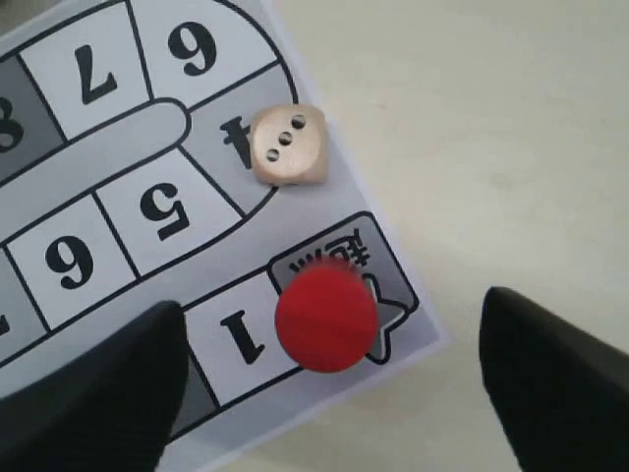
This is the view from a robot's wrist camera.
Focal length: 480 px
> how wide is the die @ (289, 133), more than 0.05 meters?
no
